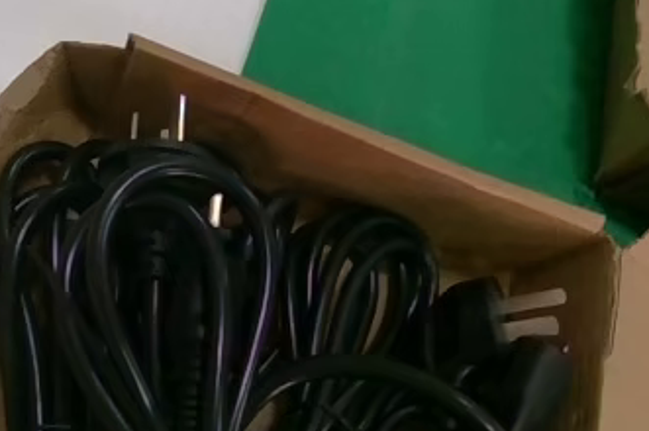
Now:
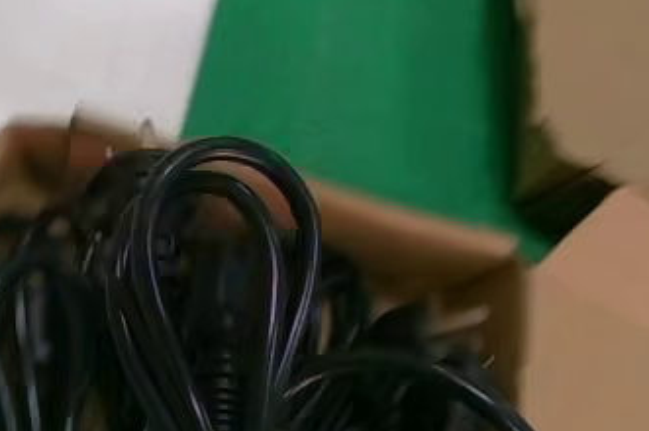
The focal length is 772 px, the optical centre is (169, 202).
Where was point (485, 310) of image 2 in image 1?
[563, 293]
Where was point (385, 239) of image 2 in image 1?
[458, 205]
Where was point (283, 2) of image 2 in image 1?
out of view
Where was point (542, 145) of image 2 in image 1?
[642, 116]
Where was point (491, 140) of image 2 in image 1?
[575, 112]
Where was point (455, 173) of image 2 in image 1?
[534, 145]
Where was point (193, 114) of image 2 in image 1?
[255, 55]
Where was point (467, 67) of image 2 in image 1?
[554, 33]
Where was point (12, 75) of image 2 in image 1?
[63, 1]
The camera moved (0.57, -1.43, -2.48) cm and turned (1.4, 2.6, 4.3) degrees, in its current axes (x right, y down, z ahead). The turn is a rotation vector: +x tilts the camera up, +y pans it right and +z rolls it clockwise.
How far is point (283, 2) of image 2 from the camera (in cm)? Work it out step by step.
Match in image 1: out of view, so can't triangulate
Estimated depth ≈ 38.6 cm
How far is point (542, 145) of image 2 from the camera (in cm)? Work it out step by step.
Match in image 1: (642, 116)
Lens distortion: too large to triangulate
Estimated depth ≈ 34.0 cm
